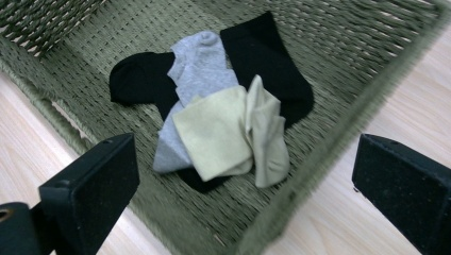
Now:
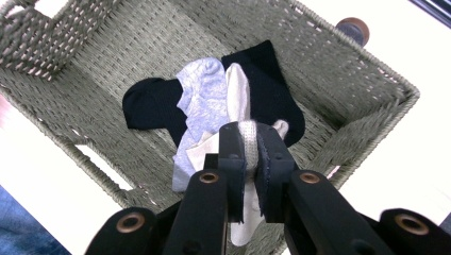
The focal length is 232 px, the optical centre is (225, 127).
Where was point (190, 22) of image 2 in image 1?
[190, 4]
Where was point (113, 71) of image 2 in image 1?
[105, 49]
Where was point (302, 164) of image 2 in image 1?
[313, 143]
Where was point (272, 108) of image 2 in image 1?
[275, 80]
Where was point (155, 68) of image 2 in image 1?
[150, 45]
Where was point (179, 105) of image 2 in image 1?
[170, 74]
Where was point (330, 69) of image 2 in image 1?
[338, 23]
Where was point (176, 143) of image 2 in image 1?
[163, 119]
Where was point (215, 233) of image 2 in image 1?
on the gripper
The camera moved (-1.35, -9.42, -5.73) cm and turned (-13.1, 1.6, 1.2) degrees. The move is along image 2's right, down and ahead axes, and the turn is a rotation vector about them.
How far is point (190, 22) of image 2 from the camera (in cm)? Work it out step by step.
Match in image 1: (190, 4)
Lens distortion: small
Without the rotation = (190, 4) rotated by (13.1, -1.6, -1.2) degrees = (173, -75)
Parallax in y = -75 - 22 = -97 px
Pixels from centre = -75 - 127 = -202 px
Depth = (focal length * move down - pixels from centre * move ahead) / parallax = (232 * (-9.42) - (-202) * (-5.73)) / (-97) = (-2185.44 - 1157.46) / (-97) = -3342.9 / (-97) = 34.5 cm
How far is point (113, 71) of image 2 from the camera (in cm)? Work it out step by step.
Match in image 1: (105, 49)
Lens distortion: small
Without the rotation = (105, 49) rotated by (13.1, -1.6, -1.2) degrees = (80, -15)
Parallax in y = -15 - 71 = -86 px
Pixels from centre = -15 - 127 = -142 px
Depth = (focal length * move down - pixels from centre * move ahead) / parallax = (232 * (-9.42) - (-142) * (-5.73)) / (-86) = (-2185.44 - 813.66) / (-86) = -2999.1 / (-86) = 34.9 cm
